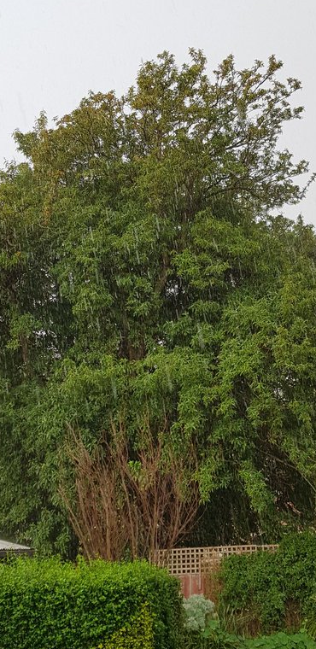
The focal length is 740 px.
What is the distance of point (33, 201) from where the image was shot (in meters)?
18.7

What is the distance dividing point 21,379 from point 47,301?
2083 millimetres

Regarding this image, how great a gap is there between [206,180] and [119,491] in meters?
9.56

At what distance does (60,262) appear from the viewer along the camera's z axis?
57.4ft

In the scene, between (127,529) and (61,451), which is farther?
(61,451)

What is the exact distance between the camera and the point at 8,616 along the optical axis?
25.6 feet

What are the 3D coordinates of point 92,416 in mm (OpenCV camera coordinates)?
(-1375, 1933, 15525)

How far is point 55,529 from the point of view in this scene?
17.0 m

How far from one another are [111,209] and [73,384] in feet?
15.3

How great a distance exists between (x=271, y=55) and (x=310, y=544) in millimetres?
11959

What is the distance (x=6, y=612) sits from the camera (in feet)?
25.6

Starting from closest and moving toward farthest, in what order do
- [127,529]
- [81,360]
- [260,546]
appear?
1. [127,529]
2. [260,546]
3. [81,360]

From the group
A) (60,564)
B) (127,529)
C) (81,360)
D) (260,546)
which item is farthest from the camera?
(81,360)

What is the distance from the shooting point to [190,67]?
18.3m

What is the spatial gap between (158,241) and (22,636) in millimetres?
10923

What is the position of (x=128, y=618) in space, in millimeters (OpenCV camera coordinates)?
(-323, 3198, 7855)

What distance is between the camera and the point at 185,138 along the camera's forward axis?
17.3m

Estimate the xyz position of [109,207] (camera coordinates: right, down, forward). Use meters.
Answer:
(-1.14, -2.75, 17.89)

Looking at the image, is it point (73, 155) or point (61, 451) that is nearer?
point (61, 451)

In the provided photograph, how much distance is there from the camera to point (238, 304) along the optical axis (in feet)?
52.6

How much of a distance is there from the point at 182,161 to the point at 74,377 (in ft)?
18.3

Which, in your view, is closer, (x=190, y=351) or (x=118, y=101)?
(x=190, y=351)

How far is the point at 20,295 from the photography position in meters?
18.9
